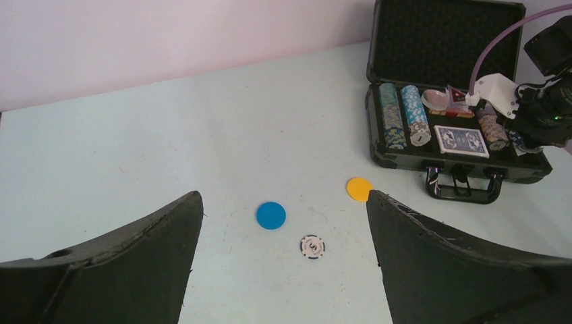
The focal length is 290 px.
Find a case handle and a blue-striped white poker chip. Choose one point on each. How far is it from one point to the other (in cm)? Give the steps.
Case handle: at (451, 192), depth ≈ 52.8 cm
Blue-striped white poker chip: at (312, 246), depth ≈ 46.8 cm
Difference across the image ≈ 27.2 cm
Depth difference = 52.8 − 46.8 = 6.0 cm
Distance = √(difference across the image² + depth difference²) = √(27.2² + 6.0²) = 27.9 cm
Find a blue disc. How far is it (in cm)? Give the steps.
Position in the image: (270, 212)
Edge pixels: (256, 215), (285, 215)
Size in the image = 285 − 256 = 29 px
Real size ≈ 4.9 cm
Distance = focal length × real size ÷ size in the image = 290 × 4.9 ÷ 29 = 49.0 cm
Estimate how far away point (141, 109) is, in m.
0.62
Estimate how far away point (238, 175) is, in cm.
54.0
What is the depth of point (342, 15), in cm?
75.4
